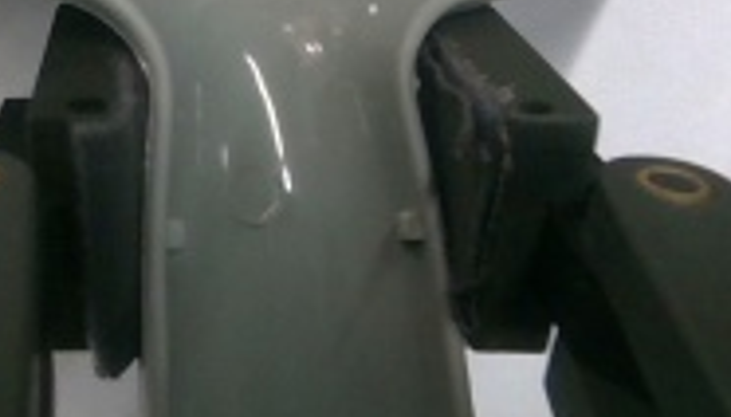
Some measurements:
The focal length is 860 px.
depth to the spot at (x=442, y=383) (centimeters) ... 9
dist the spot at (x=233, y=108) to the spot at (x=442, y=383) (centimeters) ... 4
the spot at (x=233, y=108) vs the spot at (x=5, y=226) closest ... spot at (x=5, y=226)
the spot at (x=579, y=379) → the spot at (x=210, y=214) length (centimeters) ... 4
